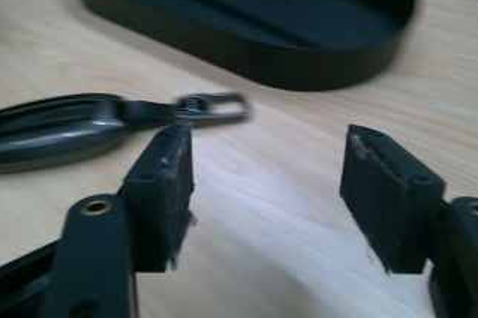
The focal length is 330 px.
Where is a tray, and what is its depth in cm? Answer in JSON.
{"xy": [315, 63], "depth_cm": 18.5}
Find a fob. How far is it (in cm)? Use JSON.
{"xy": [38, 134], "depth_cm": 15.8}
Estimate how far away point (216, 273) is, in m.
0.129
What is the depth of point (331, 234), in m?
0.140
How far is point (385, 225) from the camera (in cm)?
7.9
